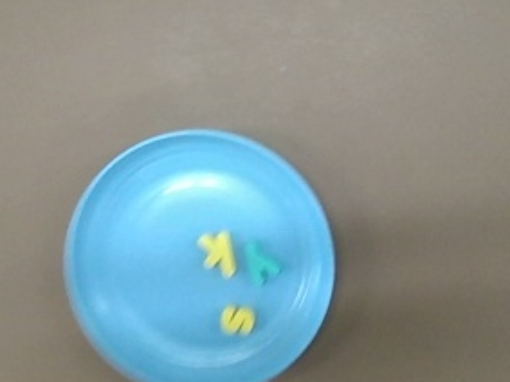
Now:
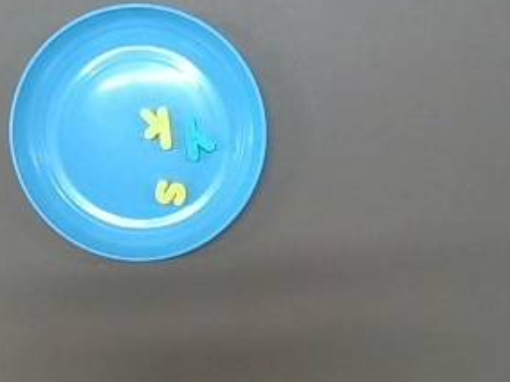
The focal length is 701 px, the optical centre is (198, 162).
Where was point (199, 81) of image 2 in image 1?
[259, 203]
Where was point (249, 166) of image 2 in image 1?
[319, 290]
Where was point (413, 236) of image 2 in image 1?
[506, 351]
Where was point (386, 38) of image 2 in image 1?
[457, 140]
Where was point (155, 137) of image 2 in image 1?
[217, 264]
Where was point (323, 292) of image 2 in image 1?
out of view
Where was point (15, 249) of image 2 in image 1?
out of view
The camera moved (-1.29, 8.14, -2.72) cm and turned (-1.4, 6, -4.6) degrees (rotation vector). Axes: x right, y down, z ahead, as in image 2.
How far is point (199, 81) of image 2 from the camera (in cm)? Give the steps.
Same point in image 1: (259, 203)
Lens distortion: small
Without the rotation = (259, 203) rotated by (1.4, -6, 4.6) degrees = (183, 188)
Disparity in y = 188 - 81 = 107 px
Pixels from centre = 188 - 162 = 26 px
Depth = (focal length · move down - pixels from centre · move ahead) / disparity = (701 · 8.14 - 26 · (-2.72)) / 107 = (5706.14 - (-70.72)) / 107 = 5776.86 / 107 = 54.0 cm
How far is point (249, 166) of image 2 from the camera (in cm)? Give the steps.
Same point in image 1: (319, 290)
Lens distortion: small
Without the rotation = (319, 290) rotated by (1.4, -6, 4.6) degrees = (234, 277)
Disparity in y = 277 - 166 = 111 px
Pixels from centre = 277 - 162 = 115 px
Depth = (focal length · move down - pixels from centre · move ahead) / disparity = (701 · 8.14 - 115 · (-2.72)) / 111 = (5706.14 - (-312.8)) / 111 = 6018.94 / 111 = 54.2 cm
